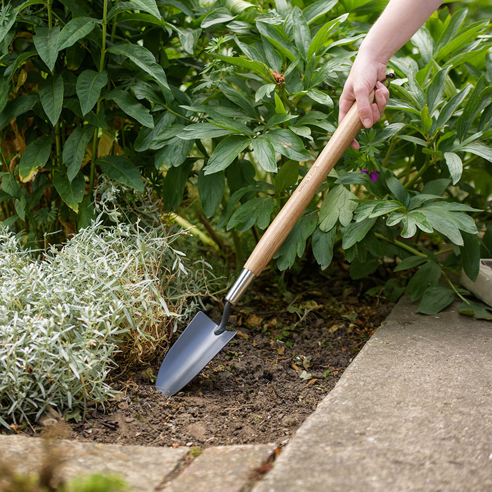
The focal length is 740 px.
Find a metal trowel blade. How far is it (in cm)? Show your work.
Position in the image: (190, 354)
Edge pixels: (159, 390), (216, 324)
Size in pixels = √((216 − 159)² + (390 − 324)²) = 87 px
Actual size ≈ 13.2 cm
Depth = focal length × actual size / size in pixels = 740 × 13.2 / 87 = 112.3 cm
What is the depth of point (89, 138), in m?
1.194
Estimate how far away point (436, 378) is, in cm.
102.9
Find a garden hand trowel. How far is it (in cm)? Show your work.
Position in the image: (267, 246)
Edge pixels: (162, 392), (357, 114)
Size in pixels = √((357 − 162)² + (392 − 114)²) = 340 px
Actual size ≈ 51.8 cm
Depth = focal length × actual size / size in pixels = 740 × 51.8 / 340 = 112.7 cm
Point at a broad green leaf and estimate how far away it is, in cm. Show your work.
Position in the image: (142, 61)
Edge pixels: (116, 44), (168, 86)
Size in pixels = √((168 − 116)² + (86 − 44)²) = 67 px
Actual size ≈ 10.4 cm
Depth = focal length × actual size / size in pixels = 740 × 10.4 / 67 = 114.9 cm
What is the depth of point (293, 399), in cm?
109.0
